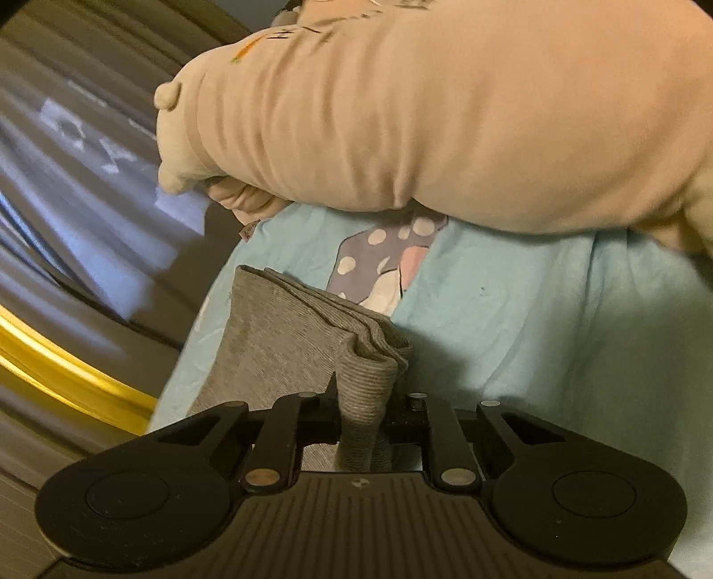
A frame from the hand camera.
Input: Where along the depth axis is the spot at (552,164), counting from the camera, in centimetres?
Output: Roughly 9.1 cm
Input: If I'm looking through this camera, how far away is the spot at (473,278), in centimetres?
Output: Roughly 15.2 cm
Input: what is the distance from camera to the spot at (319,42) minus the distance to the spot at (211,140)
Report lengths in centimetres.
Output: Roughly -8.1 cm
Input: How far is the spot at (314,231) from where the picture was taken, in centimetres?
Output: Roughly 29.6 cm
